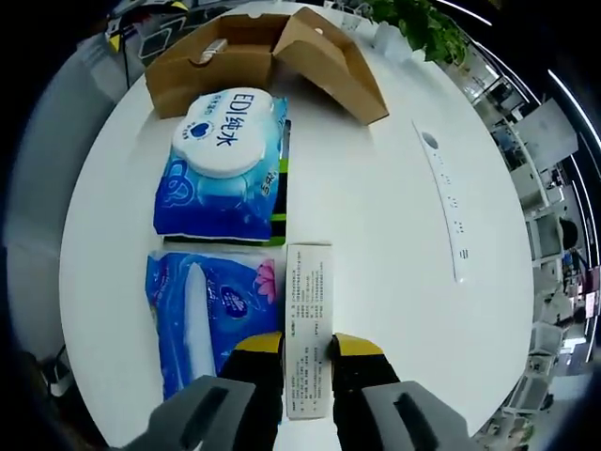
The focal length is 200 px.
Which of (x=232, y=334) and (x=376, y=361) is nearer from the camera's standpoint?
(x=376, y=361)

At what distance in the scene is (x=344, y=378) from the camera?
6.5 cm

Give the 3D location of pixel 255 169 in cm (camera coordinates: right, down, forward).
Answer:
(-3.7, -4.9, 12.5)

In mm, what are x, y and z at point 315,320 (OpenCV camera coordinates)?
(4, 47, 111)

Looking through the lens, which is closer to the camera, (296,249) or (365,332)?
(296,249)

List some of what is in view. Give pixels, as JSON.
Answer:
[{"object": "box", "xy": [268, 52]}]

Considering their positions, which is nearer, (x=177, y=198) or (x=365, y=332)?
(x=177, y=198)

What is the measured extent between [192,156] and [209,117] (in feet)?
0.132

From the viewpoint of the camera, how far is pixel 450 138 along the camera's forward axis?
31.9 centimetres

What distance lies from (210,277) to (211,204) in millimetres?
48

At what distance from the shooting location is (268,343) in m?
0.093

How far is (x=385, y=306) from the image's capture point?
0.188 metres

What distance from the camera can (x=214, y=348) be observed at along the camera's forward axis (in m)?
0.092

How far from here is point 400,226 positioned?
0.215 meters

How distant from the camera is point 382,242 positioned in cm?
20.4

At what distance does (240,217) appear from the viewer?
5.08 inches

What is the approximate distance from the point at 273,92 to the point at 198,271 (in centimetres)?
26.3

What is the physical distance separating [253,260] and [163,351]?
8.7cm
